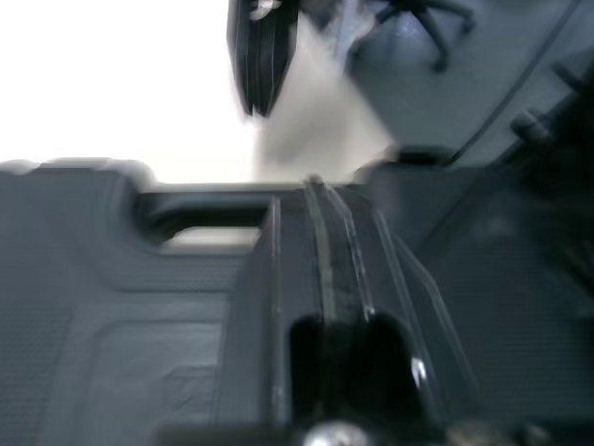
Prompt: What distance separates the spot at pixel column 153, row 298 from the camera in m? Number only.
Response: 0.117

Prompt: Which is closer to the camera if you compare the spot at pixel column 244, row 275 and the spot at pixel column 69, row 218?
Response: spot at pixel column 244, row 275

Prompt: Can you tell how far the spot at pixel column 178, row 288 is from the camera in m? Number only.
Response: 0.119

